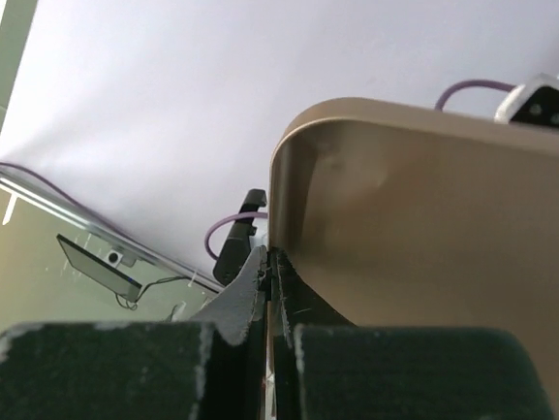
If I'm looking through this camera, how far away is the spot at (x=129, y=79)?
(1) 1298 mm
(2) 786 mm
2
So how far away from us is the spot at (x=232, y=299) in this picture?
(1) 179 mm
(2) 91 mm
(3) 354 mm
2
Tell me the distance from the viewpoint to the spot at (x=378, y=230).
(1) 697 mm
(2) 147 mm
(3) 246 mm
(4) 414 mm
2
